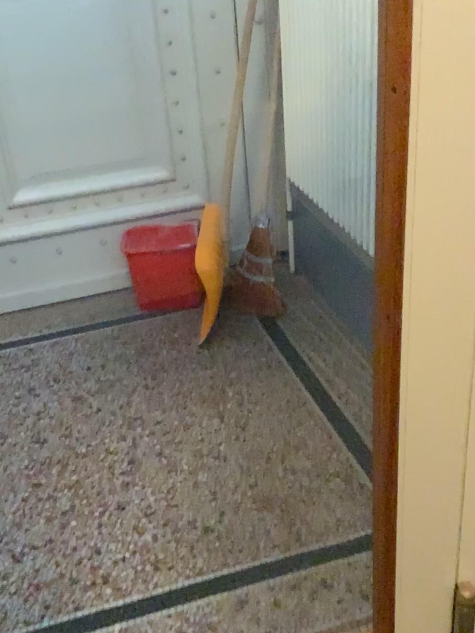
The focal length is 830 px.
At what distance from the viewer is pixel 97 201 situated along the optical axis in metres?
3.12

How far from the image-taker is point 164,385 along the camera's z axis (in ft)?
8.93

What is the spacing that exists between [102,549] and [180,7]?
190 cm

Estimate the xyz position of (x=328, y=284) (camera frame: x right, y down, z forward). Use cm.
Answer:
(33, -12, 299)

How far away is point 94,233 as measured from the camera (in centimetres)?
319

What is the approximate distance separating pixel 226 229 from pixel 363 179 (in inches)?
36.3

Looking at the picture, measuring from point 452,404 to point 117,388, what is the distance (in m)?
1.82

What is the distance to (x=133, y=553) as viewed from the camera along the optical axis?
6.71 ft

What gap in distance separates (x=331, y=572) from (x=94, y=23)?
2.02 meters

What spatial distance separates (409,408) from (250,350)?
6.27 ft

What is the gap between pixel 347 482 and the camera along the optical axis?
2214mm

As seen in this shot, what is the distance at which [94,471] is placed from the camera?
2.34 m

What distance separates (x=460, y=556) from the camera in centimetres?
116

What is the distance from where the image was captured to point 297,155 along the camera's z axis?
292 cm

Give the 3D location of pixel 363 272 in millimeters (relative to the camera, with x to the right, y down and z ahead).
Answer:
(403, -141, 2665)

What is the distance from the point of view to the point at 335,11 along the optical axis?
7.94 ft

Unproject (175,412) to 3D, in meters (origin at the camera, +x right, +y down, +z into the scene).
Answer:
(-0.19, 0.30, 2.57)
